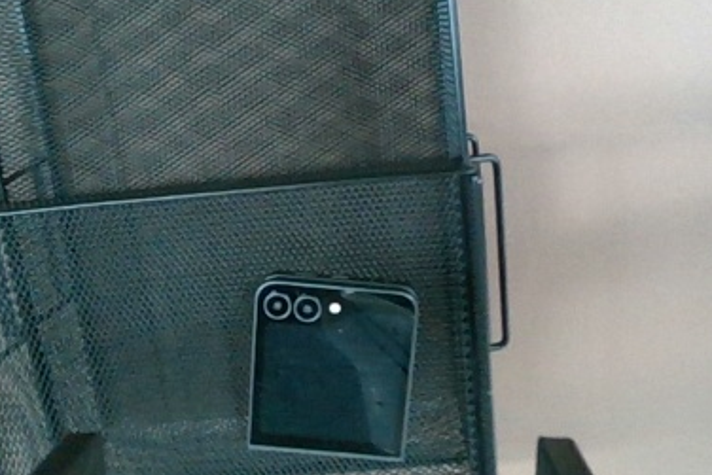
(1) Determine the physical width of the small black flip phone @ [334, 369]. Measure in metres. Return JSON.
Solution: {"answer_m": 0.071}
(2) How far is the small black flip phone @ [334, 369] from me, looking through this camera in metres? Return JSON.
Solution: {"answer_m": 0.328}
